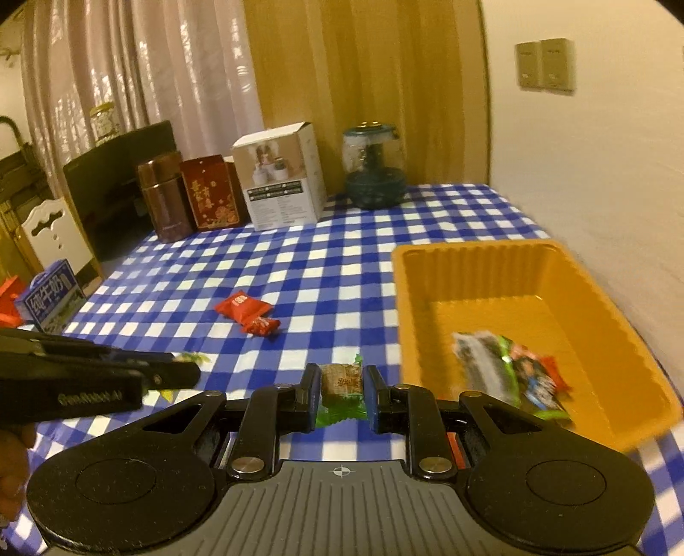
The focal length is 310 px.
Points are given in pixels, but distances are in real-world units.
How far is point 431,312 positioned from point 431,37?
58.8 centimetres

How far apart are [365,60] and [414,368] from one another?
625 mm

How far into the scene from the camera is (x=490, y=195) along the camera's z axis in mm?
616

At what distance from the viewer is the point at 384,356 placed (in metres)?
0.312

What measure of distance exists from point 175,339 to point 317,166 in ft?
1.469

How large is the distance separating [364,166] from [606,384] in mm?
515

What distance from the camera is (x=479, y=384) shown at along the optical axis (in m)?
0.240

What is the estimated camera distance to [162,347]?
0.369 metres

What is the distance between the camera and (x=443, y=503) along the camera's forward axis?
4.6cm

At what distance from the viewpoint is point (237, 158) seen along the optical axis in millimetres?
539

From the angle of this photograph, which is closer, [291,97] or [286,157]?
[286,157]

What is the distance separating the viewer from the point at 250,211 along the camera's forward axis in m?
0.602

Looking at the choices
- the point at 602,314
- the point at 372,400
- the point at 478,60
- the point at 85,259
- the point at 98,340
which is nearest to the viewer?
the point at 372,400

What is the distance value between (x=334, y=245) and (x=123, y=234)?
2.558 feet

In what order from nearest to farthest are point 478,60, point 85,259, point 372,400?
point 372,400 < point 478,60 < point 85,259

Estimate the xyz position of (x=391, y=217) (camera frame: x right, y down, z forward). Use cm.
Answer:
(9.7, -14.5, 57.6)

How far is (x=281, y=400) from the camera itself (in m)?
0.092

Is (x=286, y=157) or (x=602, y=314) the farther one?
(x=286, y=157)

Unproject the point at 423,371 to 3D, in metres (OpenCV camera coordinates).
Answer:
(0.072, 0.064, 0.259)

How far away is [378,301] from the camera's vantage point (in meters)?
0.385

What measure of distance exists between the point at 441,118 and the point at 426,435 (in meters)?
0.712

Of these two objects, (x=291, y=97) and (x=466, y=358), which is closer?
(x=466, y=358)

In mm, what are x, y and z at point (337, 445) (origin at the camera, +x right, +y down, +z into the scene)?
(-2, 120, 239)
